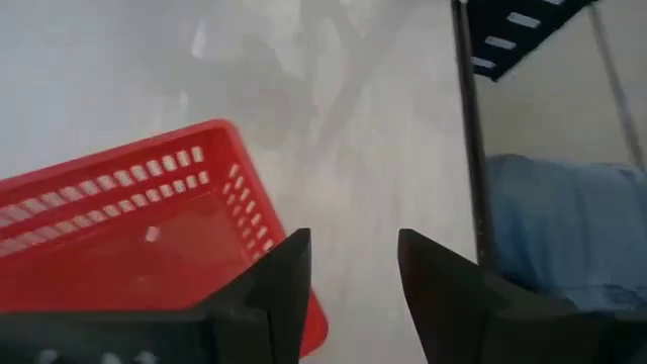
What distance separates the surface at (431, 147) from the camera? Use a full sentence.
=> The surface at (431, 147) lies at roughly 12.0 inches from the camera.
What distance separates the surface at (119, 104) from the camera? Use a full sentence.
=> The surface at (119, 104) lies at roughly 8.8 inches from the camera.
What distance separates the surface at (117, 71) from the camera? Use a full sentence.
=> The surface at (117, 71) lies at roughly 9.1 inches from the camera.
What distance separates the surface at (93, 297) from the camera? Use a full sentence.
=> The surface at (93, 297) lies at roughly 7.6 inches from the camera.
What distance separates the surface at (337, 74) from the camera? Use a full sentence.
=> The surface at (337, 74) lies at roughly 11.8 inches from the camera.
What distance separates the surface at (166, 211) from the camera? Use a full sentence.
=> The surface at (166, 211) lies at roughly 8.7 inches from the camera.
More than 10 inches between the camera and the surface at (605, 241)? True or false?
=> True
distance from the surface at (117, 71) to the surface at (605, 241)? Use a full sentence.
=> The distance separating the surface at (117, 71) and the surface at (605, 241) is roughly 23.9 inches.
